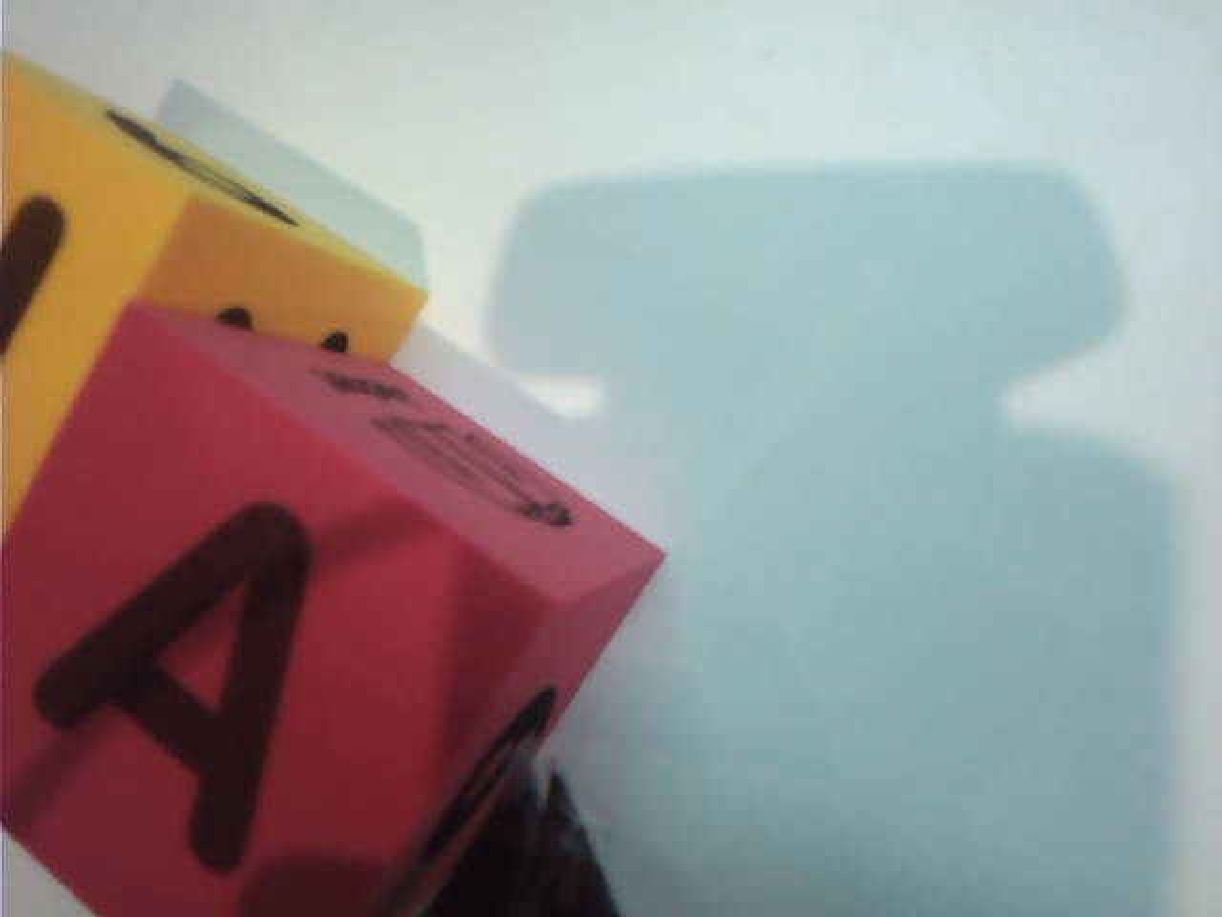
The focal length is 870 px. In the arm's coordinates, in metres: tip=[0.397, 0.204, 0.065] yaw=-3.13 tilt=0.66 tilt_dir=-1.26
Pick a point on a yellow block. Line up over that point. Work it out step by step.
Yellow block: pixel (115, 228)
Going straight down, the gripper lands at: (540, 793)
Offset right in the picture ≈ -0.034 m
Offset up in the picture ≈ 0.056 m
Picture right, in the arm's axes = (cos(yaw), sin(yaw)) = (cos(-3.13), sin(-3.13)) = (-1.000, -0.012)
Picture up, in the arm's axes = (-sin(yaw), cos(yaw)) = (0.012, -1.000)
Move = offset right × picture right + offset up × picture up = -0.034 × (-1.000, -0.012) + 0.056 × (0.012, -1.000) = (0.035, -0.056) m
Goal = tip + move = (0.397, 0.204) + (0.035, -0.056) = (0.432, 0.148) m
Length of the move = √(0.035² + (-0.056)²) = 0.066 m
Lined up already (within 0.02 m)? 0.066 ≥ 0.02, so no
